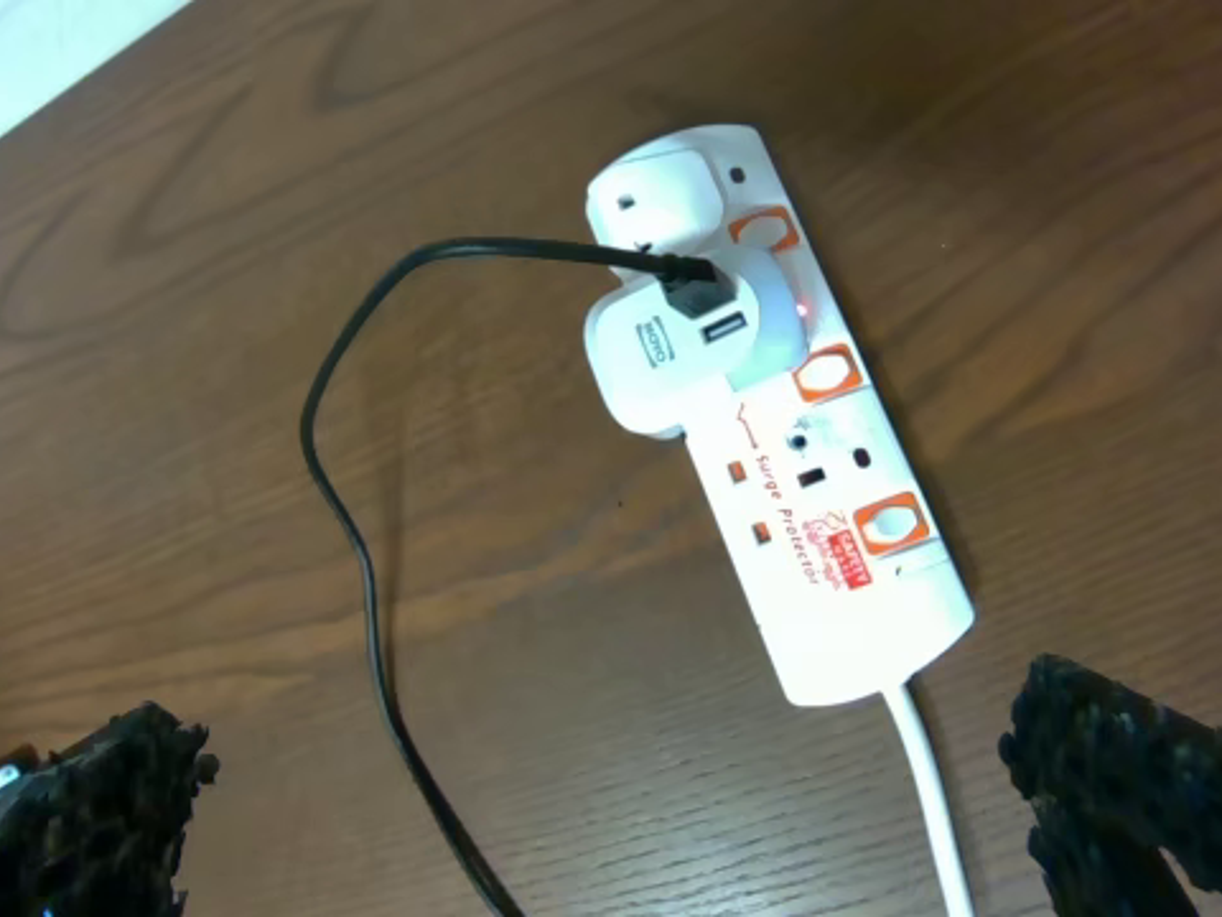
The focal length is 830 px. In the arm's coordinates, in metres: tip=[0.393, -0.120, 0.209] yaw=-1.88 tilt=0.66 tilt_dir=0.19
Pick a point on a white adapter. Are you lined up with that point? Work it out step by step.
White adapter: at (744, 378)
Going straight down, the gripper lands at: (773, 636)
Error right in the picture ≈ -0.004 m
Error up in the picture ≈ 0.081 m
Picture right, in the arm's axes = (cos(yaw), sin(yaw)) = (cos(-1.88), sin(-1.88)) = (-0.304, -0.953)
Picture up, in the arm's axes = (-sin(yaw), cos(yaw)) = (0.953, -0.304)
Move = error right * picture right + error up * picture up = -0.004 * (-0.304, -0.953) + 0.081 * (0.953, -0.304) = (0.078, -0.021) m
New position = tip + move = (0.393, -0.120) + (0.078, -0.021) = (0.471, -0.141) m
Distance to move = sqrt(0.078^2 + (-0.021)^2) = 0.081 m
Lined up (within 0.02 m)? 0.081 >= 0.02, so no
